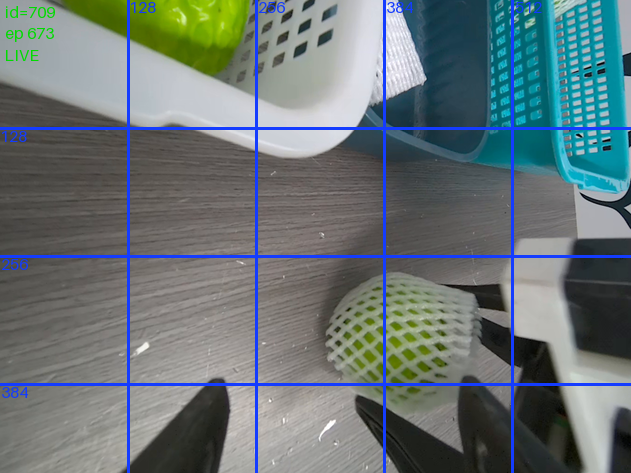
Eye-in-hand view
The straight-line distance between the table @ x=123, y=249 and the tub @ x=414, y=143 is 17 centimeters.
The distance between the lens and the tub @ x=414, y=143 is 19 centimeters.
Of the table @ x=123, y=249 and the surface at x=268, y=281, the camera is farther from the surface at x=268, y=281.
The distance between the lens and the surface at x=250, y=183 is 20 centimeters.
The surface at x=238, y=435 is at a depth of 19 centimeters.
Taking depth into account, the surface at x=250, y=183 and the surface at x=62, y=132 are 9 centimeters apart.
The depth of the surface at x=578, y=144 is 39 centimeters.
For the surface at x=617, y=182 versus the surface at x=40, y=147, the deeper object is the surface at x=617, y=182.
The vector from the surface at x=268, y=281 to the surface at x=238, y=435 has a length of 8 centimeters.
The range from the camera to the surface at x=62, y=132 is 15 centimeters.
